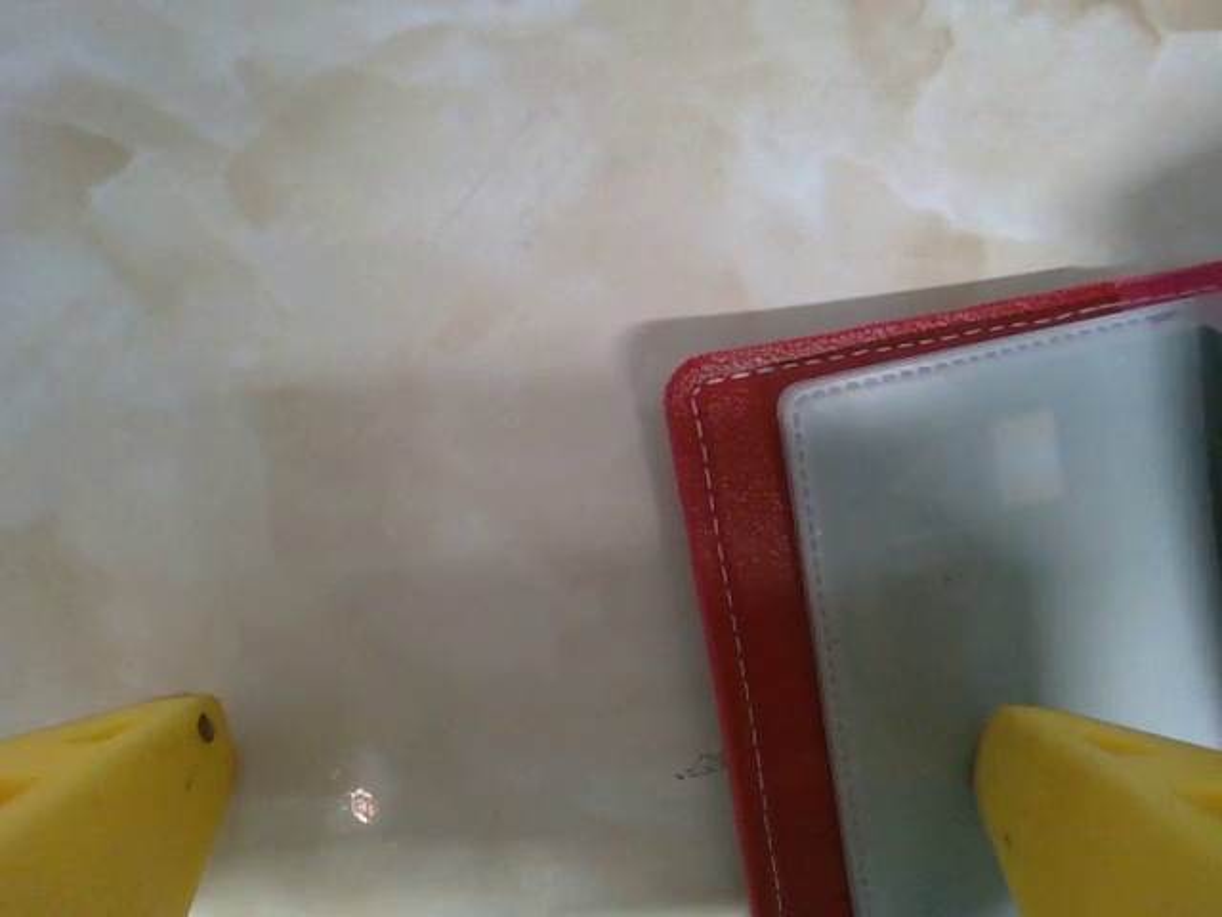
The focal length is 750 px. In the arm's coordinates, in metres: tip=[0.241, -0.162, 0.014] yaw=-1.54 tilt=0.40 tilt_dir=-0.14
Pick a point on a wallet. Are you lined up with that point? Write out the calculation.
Wallet: at (948, 514)
Spot straight below the gripper: (602, 723)
Offset right in the image ≈ 0.041 m
Offset up in the image ≈ 0.029 m
Image right, in the arm's axes = (cos(yaw), sin(yaw)) = (cos(-1.54), sin(-1.54)) = (0.031, -1.000)
Image up, in the arm's axes = (-sin(yaw), cos(yaw)) = (1.000, 0.031)
Move = offset right × image right + offset up × image up = 0.041 × (0.031, -1.000) + 0.029 × (1.000, 0.031) = (0.030, -0.040) m
Goal = tip + move = (0.241, -0.162) + (0.030, -0.040) = (0.271, -0.202) m
Distance to move = √(0.030² + (-0.040)²) = 0.050 m
Lined up (within 0.02 m)? 0.050 ≥ 0.02, so no
